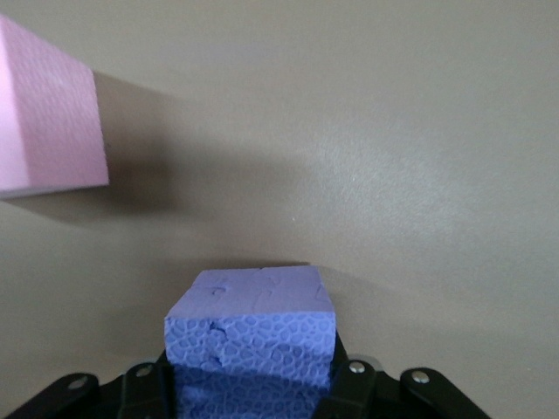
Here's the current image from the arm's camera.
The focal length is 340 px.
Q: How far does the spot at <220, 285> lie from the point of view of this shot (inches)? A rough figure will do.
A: 6
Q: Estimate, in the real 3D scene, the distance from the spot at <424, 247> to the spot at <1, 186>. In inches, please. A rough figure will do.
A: 7
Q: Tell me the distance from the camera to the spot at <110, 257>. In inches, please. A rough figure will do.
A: 7
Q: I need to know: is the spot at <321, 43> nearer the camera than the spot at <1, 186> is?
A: no
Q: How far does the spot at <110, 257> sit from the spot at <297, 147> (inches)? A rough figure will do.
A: 5
